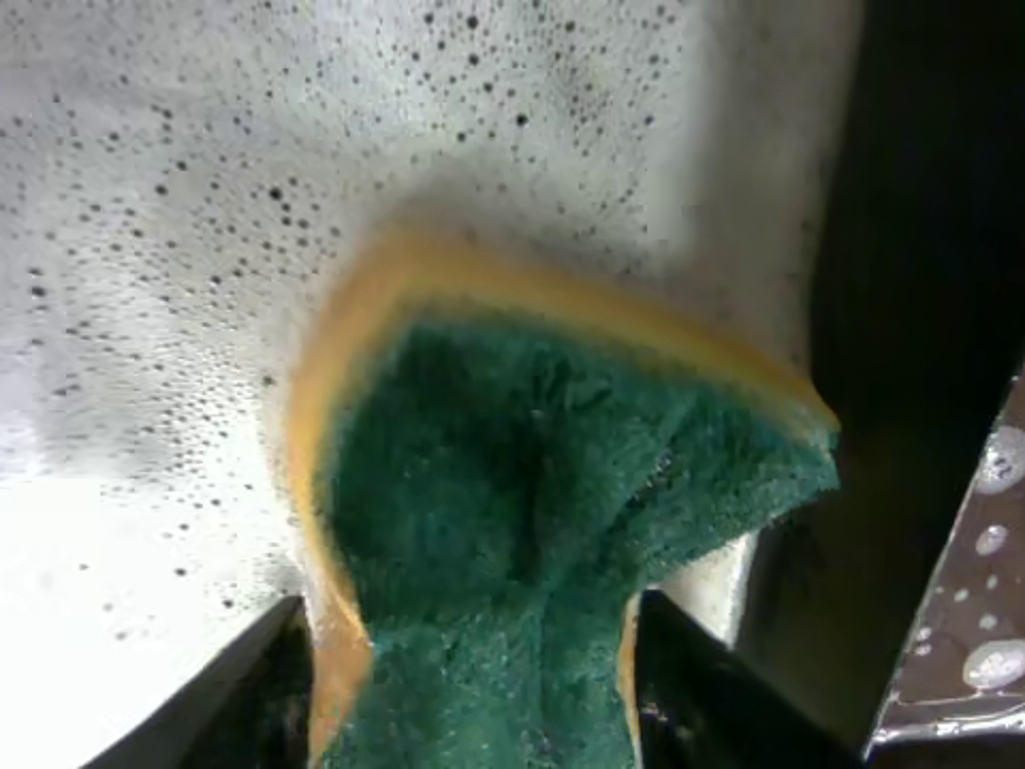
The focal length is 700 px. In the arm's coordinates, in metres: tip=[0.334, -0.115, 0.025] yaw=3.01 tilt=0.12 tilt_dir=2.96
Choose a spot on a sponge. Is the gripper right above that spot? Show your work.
Sponge: at (541, 492)
Spot straight below the gripper: (472, 631)
Error right in the picture ~ 0.009 m
Error up in the picture ~ 0.020 m
Picture right, in the arm's axes = (cos(yaw), sin(yaw)) = (cos(3.01), sin(3.01)) = (-0.991, 0.131)
Picture up, in the arm's axes = (-sin(yaw), cos(yaw)) = (-0.131, -0.991)
Move = error right * picture right + error up * picture up = 0.009 * (-0.991, 0.131) + 0.020 * (-0.131, -0.991) = (-0.012, -0.019) m
Target = tip + move = (0.334, -0.115) + (-0.012, -0.019) = (0.322, -0.134) m
Distance to move = sqrt((-0.012)**2 + (-0.019)**2) = 0.022 m
Lined up (within 0.02 m)? 0.022 >= 0.02, so no
